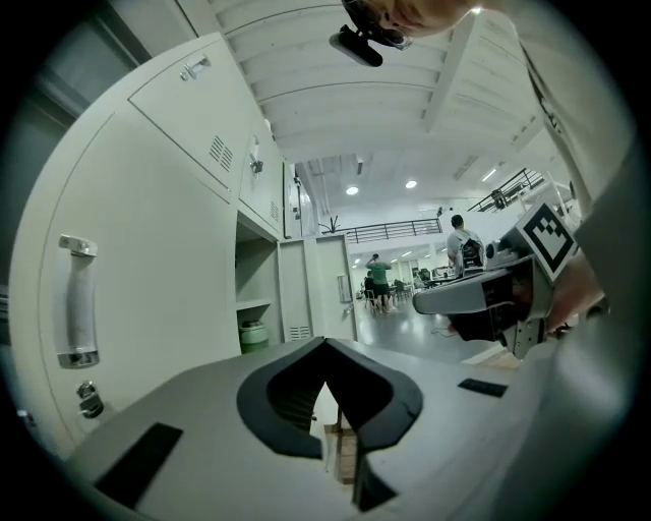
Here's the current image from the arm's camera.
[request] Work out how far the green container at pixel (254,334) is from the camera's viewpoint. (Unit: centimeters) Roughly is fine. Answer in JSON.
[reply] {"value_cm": 37}
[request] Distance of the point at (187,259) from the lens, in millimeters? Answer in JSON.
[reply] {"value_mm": 178}
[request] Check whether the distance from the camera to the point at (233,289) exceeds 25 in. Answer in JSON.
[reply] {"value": false}
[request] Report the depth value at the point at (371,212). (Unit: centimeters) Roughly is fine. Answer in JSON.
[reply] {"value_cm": 547}
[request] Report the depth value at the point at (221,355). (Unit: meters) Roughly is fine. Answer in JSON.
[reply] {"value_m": 0.20}
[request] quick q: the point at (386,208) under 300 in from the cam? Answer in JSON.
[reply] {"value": true}
